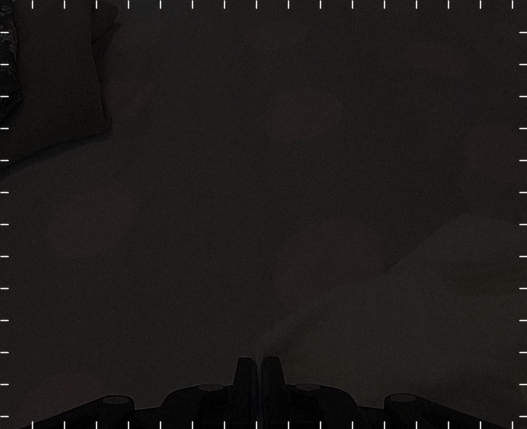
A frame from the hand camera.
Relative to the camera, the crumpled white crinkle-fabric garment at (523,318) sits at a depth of 167 millimetres.
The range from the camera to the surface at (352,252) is 276 millimetres.
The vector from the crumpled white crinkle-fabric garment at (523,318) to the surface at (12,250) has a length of 335 millimetres.
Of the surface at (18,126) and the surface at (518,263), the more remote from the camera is the surface at (18,126).
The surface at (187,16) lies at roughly 517 millimetres from the camera.
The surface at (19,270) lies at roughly 283 millimetres from the camera.
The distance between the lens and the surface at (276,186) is 315 millimetres.
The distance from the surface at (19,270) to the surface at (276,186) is 199 millimetres.
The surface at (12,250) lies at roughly 296 millimetres from the camera.
